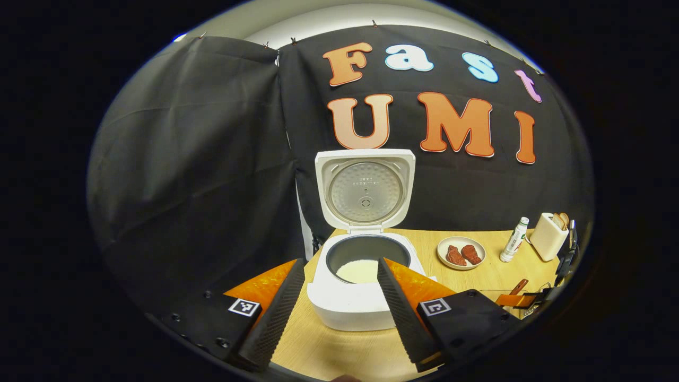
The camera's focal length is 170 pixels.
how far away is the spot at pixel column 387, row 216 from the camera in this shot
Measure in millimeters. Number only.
458
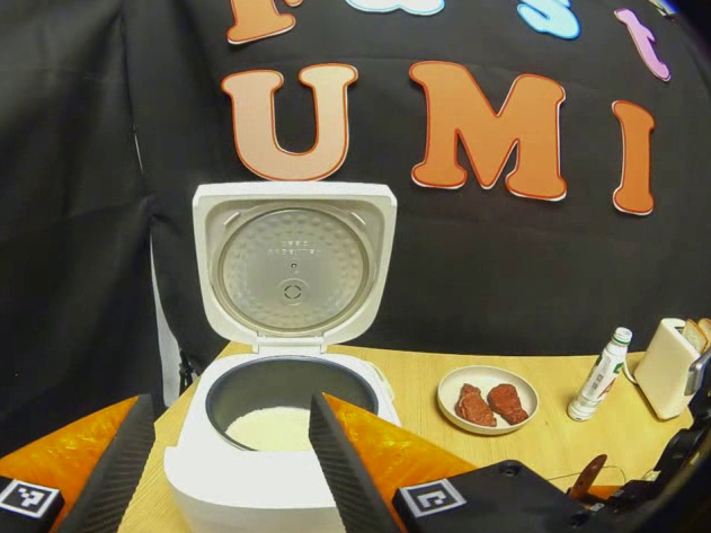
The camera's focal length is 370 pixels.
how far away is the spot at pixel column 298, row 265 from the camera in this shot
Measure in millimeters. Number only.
453
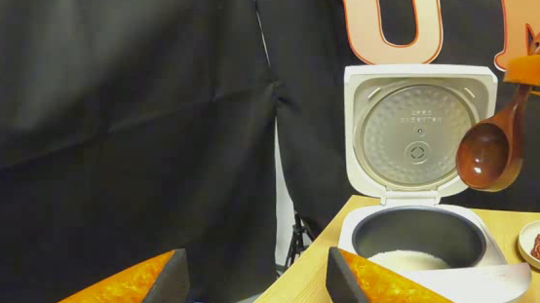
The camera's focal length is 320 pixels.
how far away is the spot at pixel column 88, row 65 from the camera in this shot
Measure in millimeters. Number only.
523
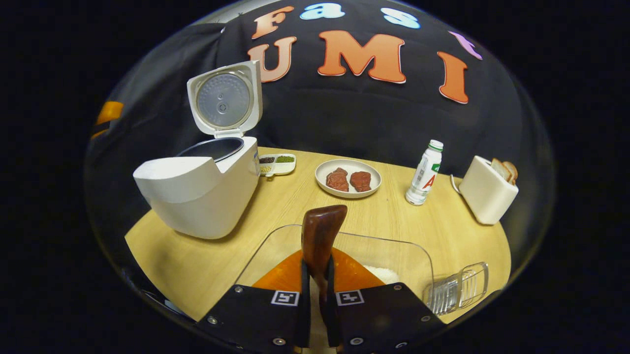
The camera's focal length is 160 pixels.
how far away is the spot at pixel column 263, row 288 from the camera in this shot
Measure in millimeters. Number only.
71
